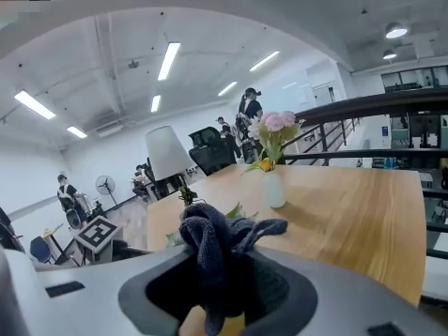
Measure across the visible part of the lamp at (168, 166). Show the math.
True size ~ 13.7 cm
Edge pixels: (153, 171), (190, 161)
Size in pixels = sqrt((190 - 153)**2 + (171 - 161)**2) = 38 px
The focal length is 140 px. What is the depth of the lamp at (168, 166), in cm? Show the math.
Depth = focal length * true size / size in pixels = 140 * 13.7 / 38 = 50.5 cm
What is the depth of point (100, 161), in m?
4.246
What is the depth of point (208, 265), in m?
0.071
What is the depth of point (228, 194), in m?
0.678
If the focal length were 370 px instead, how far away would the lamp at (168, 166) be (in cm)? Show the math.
Depth = focal length * true size / size in pixels = 370 * 13.7 / 38 = 133.4 cm
